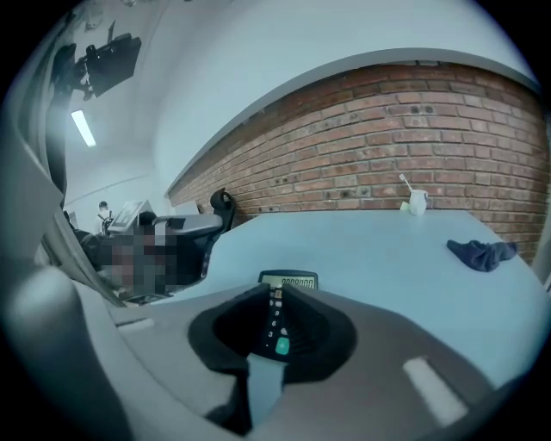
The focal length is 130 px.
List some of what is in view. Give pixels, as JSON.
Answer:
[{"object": "ceiling strip light", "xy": [83, 127]}]

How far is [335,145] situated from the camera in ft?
1.840

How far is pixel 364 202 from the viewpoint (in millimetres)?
577

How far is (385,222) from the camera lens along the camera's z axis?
422mm

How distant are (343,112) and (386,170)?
0.344 meters

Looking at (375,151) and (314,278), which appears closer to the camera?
(314,278)

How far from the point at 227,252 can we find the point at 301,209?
0.508 m

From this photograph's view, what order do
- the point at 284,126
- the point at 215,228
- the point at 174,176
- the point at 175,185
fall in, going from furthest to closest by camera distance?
the point at 175,185 > the point at 174,176 > the point at 284,126 > the point at 215,228

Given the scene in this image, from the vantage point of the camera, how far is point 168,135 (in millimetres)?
1416

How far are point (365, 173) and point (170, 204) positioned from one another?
153.38 inches

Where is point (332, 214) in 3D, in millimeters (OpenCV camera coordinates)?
(288, -32, 634)

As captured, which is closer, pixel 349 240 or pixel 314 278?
pixel 314 278

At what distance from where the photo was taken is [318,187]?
69.3 centimetres

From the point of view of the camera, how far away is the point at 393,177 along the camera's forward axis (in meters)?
0.457

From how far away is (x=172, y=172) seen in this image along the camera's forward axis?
1680 mm

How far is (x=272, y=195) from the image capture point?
2.960ft

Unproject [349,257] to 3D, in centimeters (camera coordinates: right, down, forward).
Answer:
(19.5, 9.7, 31.8)

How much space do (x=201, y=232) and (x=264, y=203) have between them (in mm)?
807
